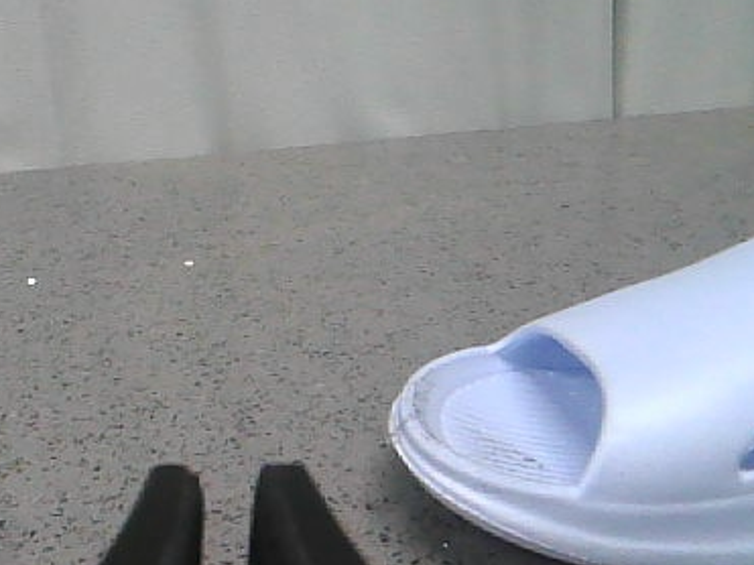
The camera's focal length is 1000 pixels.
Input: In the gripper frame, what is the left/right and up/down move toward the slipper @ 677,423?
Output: right: 10.7 centimeters and down: 4.8 centimeters
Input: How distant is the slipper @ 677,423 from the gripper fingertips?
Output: 15.9 centimeters
